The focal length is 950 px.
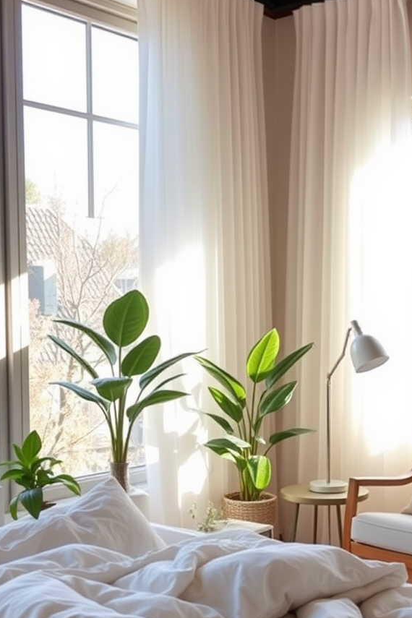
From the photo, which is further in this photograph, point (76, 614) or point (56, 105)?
point (56, 105)

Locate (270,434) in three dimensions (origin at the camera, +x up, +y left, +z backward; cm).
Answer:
(-67, -35, -506)

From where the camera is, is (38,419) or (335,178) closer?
(38,419)

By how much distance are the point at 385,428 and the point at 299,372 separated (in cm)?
57

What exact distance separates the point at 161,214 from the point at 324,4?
4.72ft

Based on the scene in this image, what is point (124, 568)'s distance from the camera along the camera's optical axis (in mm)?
2280

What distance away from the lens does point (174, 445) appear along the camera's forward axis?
4.35m

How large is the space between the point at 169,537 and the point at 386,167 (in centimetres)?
222

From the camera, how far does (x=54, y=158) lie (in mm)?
4163

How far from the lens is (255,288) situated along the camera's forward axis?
4.87m

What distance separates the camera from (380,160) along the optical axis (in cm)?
471

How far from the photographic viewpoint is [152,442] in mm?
4306

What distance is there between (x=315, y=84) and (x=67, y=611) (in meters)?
3.62

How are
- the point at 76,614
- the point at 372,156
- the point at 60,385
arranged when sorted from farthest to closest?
the point at 372,156 > the point at 60,385 > the point at 76,614

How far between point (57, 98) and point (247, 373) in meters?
1.48

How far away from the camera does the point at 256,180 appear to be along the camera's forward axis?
16.1ft

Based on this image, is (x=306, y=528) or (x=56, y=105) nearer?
(x=56, y=105)

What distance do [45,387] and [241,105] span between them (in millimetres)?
1752

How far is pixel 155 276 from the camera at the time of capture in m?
4.33

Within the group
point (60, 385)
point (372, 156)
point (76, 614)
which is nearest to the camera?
point (76, 614)

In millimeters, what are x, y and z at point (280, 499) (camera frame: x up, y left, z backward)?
(-1030, -401, -5090)

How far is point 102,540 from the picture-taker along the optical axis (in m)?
2.52

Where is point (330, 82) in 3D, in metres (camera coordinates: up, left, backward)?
(1.13, -0.63, -4.86)
